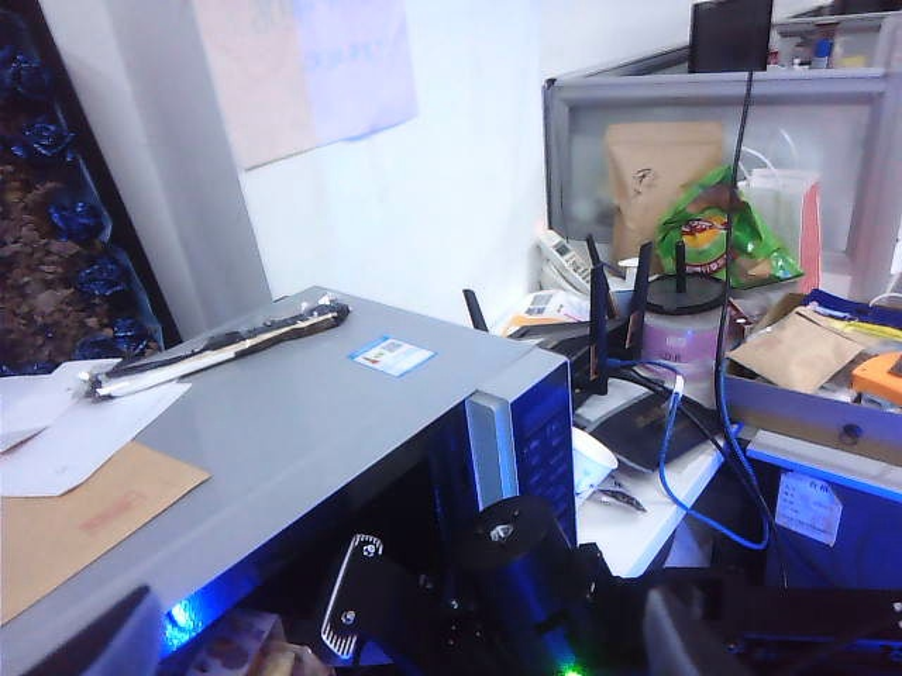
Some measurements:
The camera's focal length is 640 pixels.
### In order to align with the brown envelope at pixel 54,535, should the arm translate left or right?
Left

### Please estimate how far the brown envelope at pixel 54,535 lies ahead of the gripper tips along its pointing axis. (in centimeters)
20.0 centimeters

